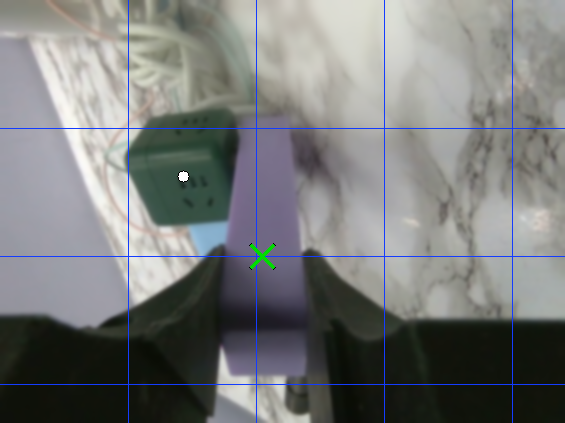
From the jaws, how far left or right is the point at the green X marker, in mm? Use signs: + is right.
-2

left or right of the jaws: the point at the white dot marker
left

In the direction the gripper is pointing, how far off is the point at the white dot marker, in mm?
60

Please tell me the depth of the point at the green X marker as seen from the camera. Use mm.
134

